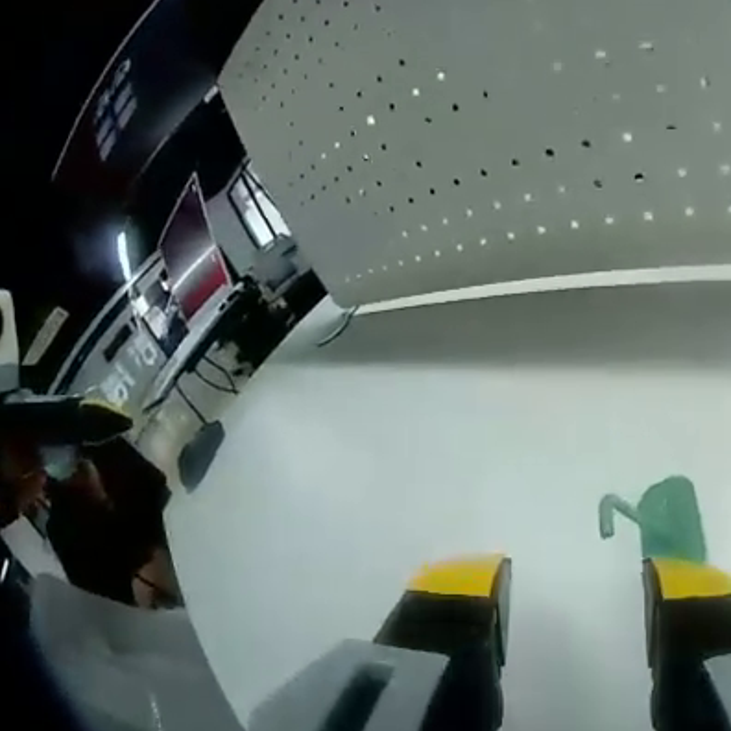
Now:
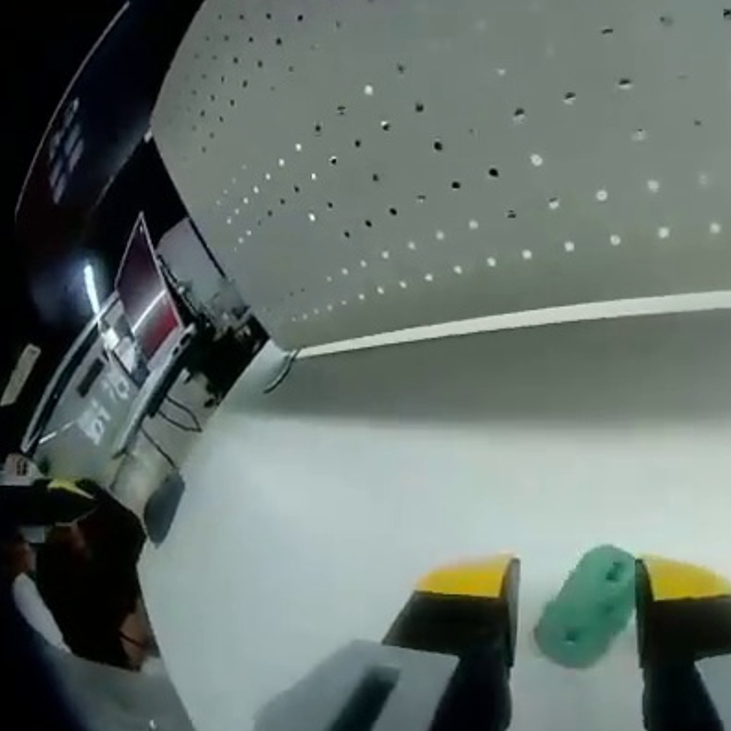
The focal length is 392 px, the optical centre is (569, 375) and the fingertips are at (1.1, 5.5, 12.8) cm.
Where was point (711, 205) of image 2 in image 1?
out of view
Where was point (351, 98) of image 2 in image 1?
[424, 80]
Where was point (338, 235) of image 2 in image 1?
[402, 200]
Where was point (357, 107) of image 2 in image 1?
[425, 89]
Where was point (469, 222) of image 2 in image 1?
[524, 195]
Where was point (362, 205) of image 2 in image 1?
[426, 175]
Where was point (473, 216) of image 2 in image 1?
[528, 190]
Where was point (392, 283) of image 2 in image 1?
[449, 246]
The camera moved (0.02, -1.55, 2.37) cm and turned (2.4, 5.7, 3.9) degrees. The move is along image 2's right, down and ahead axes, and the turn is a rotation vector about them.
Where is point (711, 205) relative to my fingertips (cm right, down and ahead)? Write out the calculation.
In image 1: out of view, so can't triangulate
Estimated depth ≈ 16.5 cm
Right of the camera ≈ 6.7 cm
Down from the camera ≈ -8.1 cm
From the fingertips = (right, down, depth) - fingertips = (6.7, -8.1, 16.5) - (1.1, 5.5, 12.8) = (5.6, -13.6, 3.7) cm
Between the fingers? no
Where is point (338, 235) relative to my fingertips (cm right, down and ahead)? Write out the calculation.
In image 1: (402, 200)
Lens distortion: large, but it mostly cancels out here
With the camera's turn undone = (402, 200) rotated by (-2.4, -5.7, -3.9) degrees = (346, 224)
Disparity in y = 224 - 235 = -11 px
Pixels from centre = 224 - 375 = -151 px
Depth = (focal length · move down - pixels from centre · move ahead) / disparity = (392 · (-1.55) - (-151) · 2.37) / (-11) = (-607.6 - (-357.87)) / (-11) = -249.73 / (-11) = 22.7 cm
Right of the camera ≈ -16.2 cm
Down from the camera ≈ -9.9 cm
From the fingertips = (right, down, depth) - fingertips = (-16.2, -9.9, 22.7) - (1.1, 5.5, 12.8) = (-17.3, -15.4, 9.9) cm
Between the fingers? no
